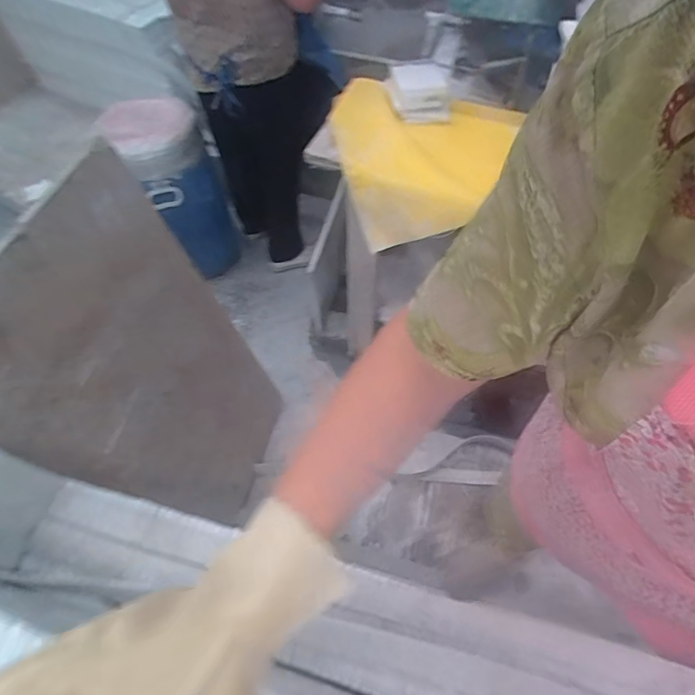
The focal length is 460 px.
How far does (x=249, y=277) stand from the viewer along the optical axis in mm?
1728

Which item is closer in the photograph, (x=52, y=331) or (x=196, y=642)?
(x=196, y=642)

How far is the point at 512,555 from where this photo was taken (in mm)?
973

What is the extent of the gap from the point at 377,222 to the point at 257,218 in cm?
112.6

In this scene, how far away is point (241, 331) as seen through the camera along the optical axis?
63.97 inches

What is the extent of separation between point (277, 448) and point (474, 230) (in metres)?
1.050

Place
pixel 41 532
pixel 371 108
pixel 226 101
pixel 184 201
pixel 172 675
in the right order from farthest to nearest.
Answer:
pixel 184 201 → pixel 226 101 → pixel 371 108 → pixel 41 532 → pixel 172 675

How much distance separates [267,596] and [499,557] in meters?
0.917

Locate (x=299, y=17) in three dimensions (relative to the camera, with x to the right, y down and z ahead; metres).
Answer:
(-0.118, -0.811, 1.121)

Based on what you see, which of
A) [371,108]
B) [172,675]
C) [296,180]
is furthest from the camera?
[296,180]

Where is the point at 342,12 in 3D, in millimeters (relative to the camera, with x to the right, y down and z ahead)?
(-14, -1017, 1385)

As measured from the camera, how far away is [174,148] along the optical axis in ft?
4.202

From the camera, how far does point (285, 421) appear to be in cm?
123.6

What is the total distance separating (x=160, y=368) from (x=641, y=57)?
77.1cm

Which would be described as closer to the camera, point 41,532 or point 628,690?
point 628,690

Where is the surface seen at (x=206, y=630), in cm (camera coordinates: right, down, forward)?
(-7.0, 14.1, 22.8)

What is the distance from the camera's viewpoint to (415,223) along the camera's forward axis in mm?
918

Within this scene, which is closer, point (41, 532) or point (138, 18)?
point (41, 532)

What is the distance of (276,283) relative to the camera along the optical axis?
69.18 inches

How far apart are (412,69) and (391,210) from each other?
14.09 inches

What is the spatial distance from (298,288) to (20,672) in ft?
5.227

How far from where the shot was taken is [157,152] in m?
1.268

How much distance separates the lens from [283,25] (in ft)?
3.670
